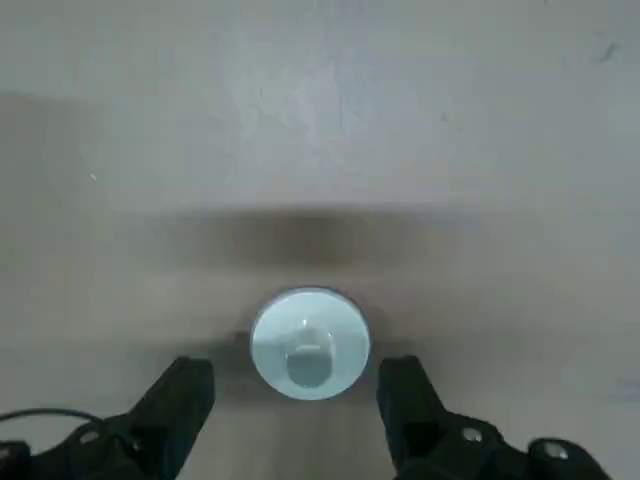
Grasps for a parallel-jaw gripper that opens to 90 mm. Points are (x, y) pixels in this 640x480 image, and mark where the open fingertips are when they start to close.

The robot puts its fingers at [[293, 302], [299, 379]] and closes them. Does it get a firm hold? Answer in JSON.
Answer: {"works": false, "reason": "too_narrow"}

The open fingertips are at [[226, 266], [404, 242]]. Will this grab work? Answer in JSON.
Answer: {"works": false, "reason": "misses"}

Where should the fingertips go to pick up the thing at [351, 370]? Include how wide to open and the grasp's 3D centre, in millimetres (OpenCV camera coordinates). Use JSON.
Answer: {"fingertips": [[229, 338], [388, 343]], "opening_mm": 81, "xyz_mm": [-7, 50, 198]}

